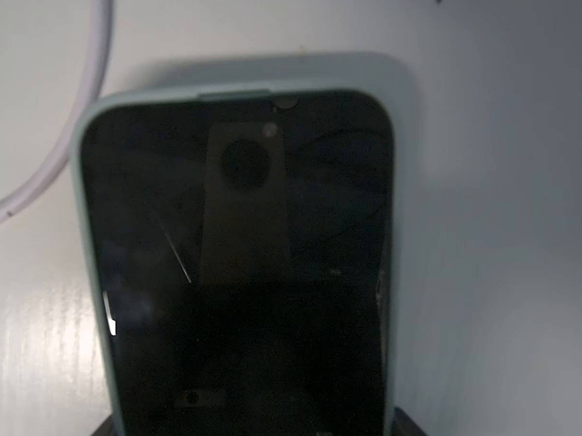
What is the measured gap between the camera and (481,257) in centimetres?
10.1

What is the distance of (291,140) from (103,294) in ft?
0.185

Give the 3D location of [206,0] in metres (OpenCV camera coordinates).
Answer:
(-0.021, -0.049, 0.079)

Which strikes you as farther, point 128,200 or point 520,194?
point 520,194

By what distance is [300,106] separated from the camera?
0.074m

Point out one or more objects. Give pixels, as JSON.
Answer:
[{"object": "phone", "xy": [234, 265]}]

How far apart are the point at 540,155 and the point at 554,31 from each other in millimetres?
29

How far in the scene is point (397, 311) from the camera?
0.098m

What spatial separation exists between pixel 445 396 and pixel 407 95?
0.281 feet

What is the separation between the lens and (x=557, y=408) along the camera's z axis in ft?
0.372

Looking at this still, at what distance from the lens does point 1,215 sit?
0.251ft

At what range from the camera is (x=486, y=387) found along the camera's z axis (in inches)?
4.27

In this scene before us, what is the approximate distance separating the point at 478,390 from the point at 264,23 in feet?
0.389

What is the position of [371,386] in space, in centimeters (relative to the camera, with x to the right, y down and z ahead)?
(2.0, 4.0, 8.3)

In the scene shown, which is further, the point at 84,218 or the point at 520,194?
the point at 520,194

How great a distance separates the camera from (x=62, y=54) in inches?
2.93

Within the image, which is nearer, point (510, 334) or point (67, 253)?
point (67, 253)

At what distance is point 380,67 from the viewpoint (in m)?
0.088
